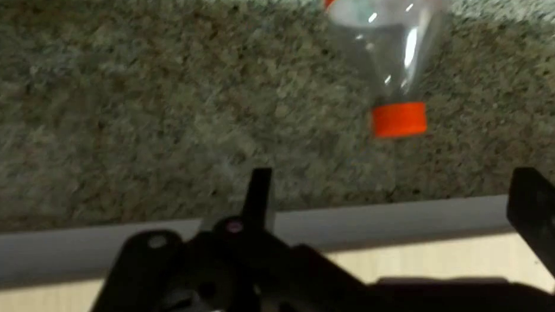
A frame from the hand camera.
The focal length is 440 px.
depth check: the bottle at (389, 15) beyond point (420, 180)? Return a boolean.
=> false
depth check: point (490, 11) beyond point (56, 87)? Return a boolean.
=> true
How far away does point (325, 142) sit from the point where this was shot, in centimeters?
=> It's 55.8cm away.
